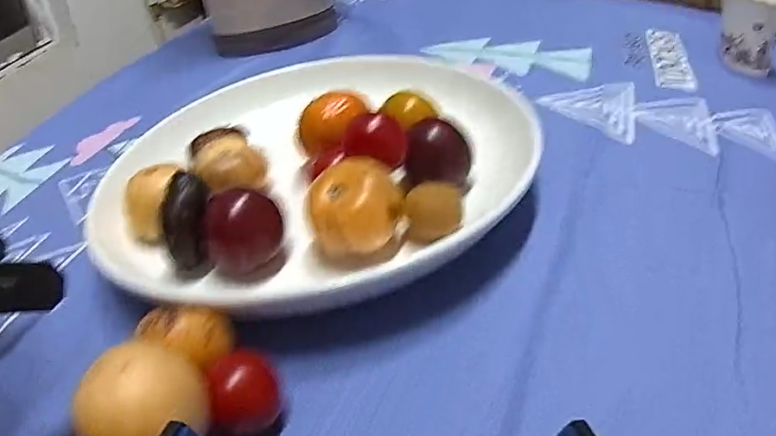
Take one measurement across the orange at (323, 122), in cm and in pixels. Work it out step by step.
True size ≈ 4.1 cm
Endpoints: (302, 146), (352, 92)
Size in pixels = √((352 - 302)² + (146 - 92)²) = 74 px
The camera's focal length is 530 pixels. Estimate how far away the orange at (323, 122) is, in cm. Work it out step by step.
Distance from the camera = focal length · true size / size in pixels = 530 · 4.1 / 74 = 29.4 cm
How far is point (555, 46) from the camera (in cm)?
45.4
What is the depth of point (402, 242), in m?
0.246
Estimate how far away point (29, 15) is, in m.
1.146
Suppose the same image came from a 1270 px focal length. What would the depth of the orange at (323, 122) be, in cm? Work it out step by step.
Distance from the camera = focal length · true size / size in pixels = 1270 · 4.1 / 74 = 70.4 cm
